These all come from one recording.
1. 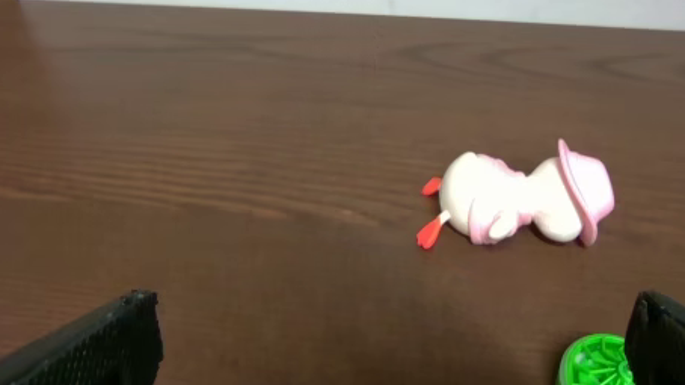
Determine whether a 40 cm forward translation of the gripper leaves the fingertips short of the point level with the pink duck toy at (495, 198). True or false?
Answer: false
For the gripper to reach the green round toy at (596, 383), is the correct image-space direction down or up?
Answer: down
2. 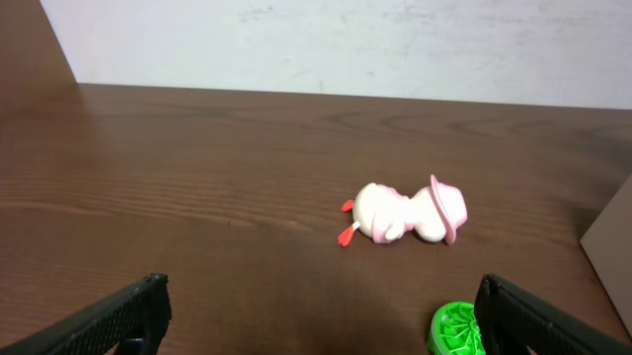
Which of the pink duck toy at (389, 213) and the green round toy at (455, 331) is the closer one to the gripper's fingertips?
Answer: the green round toy
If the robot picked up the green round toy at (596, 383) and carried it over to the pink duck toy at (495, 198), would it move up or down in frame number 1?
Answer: up
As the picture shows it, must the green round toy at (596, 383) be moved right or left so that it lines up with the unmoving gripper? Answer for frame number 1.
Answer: left
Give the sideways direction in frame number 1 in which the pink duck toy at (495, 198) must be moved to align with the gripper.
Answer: left
